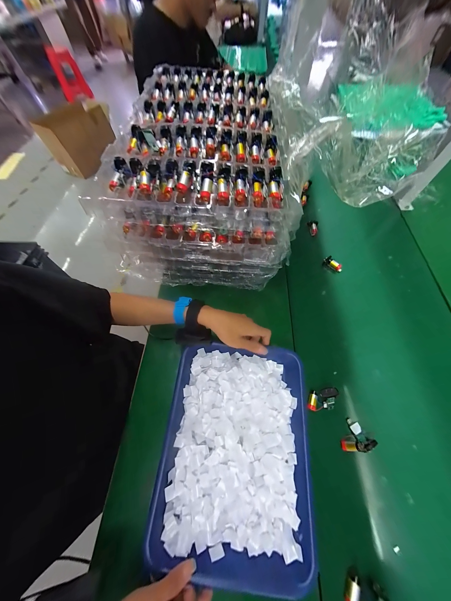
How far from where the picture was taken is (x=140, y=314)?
0.383 metres

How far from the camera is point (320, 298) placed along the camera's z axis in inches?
28.61

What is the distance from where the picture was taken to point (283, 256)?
0.335 m

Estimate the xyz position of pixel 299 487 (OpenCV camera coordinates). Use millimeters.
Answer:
(124, 311, 323)

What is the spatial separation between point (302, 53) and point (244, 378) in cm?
63.9

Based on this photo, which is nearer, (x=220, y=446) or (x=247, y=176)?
(x=247, y=176)

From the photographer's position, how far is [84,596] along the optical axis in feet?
0.765

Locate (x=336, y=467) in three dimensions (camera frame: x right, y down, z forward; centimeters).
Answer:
(29.8, 44.6, 51.9)

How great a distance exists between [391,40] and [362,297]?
594 mm

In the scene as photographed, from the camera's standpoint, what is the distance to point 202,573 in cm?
27.0

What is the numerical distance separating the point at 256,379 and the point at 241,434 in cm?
10.0

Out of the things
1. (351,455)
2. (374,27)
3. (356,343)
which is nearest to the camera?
(374,27)

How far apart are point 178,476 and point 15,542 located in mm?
224

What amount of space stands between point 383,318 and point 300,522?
2.022ft

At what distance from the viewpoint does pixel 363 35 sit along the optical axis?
0.984 feet

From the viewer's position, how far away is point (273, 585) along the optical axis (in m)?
0.266

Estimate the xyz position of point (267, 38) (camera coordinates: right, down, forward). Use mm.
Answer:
(379, -2370, 1753)

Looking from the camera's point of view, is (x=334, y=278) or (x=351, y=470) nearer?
(x=351, y=470)

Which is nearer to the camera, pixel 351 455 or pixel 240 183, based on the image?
pixel 240 183

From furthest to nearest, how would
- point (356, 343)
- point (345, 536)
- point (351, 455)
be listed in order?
point (356, 343), point (351, 455), point (345, 536)

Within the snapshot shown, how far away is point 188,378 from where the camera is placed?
398mm

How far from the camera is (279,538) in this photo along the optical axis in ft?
0.982
